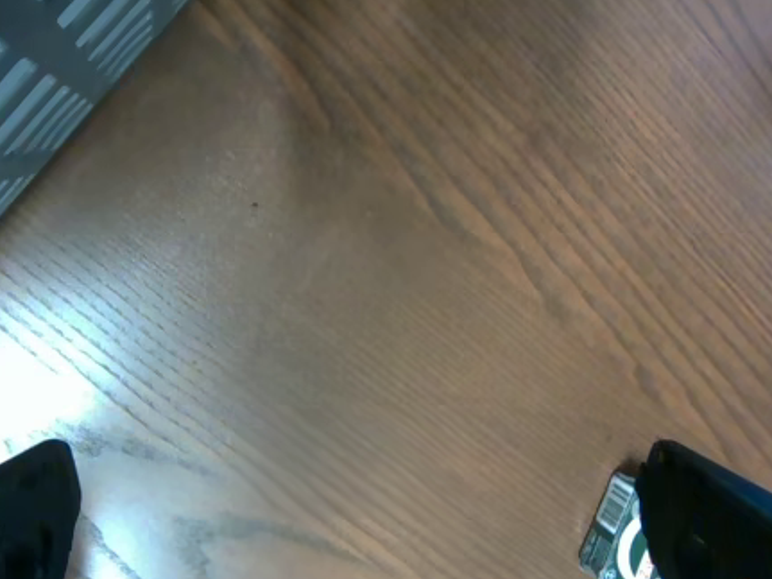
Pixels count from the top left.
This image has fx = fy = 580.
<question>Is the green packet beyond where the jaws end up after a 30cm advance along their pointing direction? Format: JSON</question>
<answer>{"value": false}</answer>
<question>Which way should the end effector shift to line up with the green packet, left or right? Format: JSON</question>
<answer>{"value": "right"}</answer>
